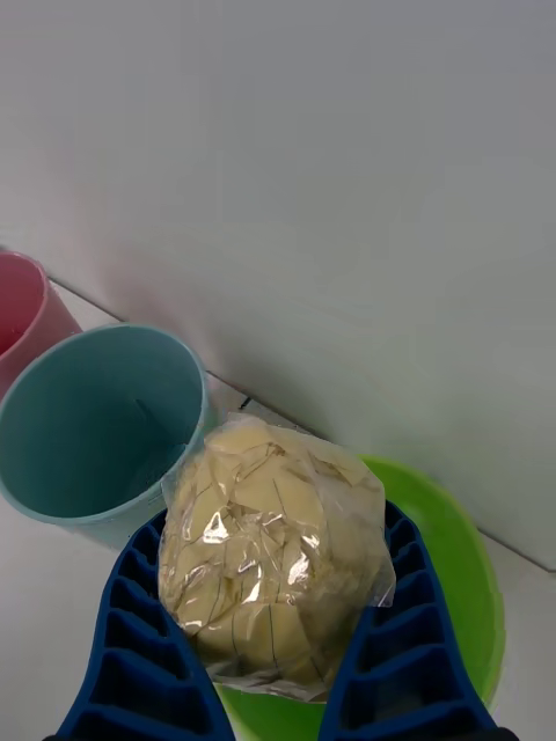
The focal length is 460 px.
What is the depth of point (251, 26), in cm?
23.9
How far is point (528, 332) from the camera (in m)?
0.269
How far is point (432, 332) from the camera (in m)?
0.316
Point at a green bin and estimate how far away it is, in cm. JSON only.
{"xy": [465, 603], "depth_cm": 28.0}
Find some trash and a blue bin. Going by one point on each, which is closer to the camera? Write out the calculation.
Trash: at (268, 555), depth: about 9.4 cm
Blue bin: at (97, 433), depth: about 45.6 cm
Compare the depths: 9.4 < 45.6
Answer: trash
